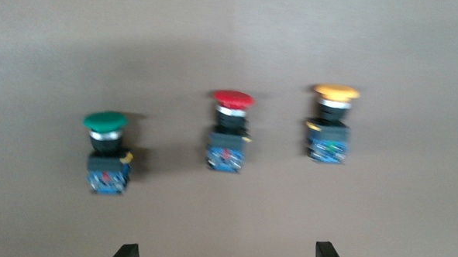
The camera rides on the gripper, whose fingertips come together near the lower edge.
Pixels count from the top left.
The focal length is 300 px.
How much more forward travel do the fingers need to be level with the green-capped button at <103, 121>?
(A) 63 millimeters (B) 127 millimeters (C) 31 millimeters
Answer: B
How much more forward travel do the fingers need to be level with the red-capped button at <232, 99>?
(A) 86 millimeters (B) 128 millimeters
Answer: B
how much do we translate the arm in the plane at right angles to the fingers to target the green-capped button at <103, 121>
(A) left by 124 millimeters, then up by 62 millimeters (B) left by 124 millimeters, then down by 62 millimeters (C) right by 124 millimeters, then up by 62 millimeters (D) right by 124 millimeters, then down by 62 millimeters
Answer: A
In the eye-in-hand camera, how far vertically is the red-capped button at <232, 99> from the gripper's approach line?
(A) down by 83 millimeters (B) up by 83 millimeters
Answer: B
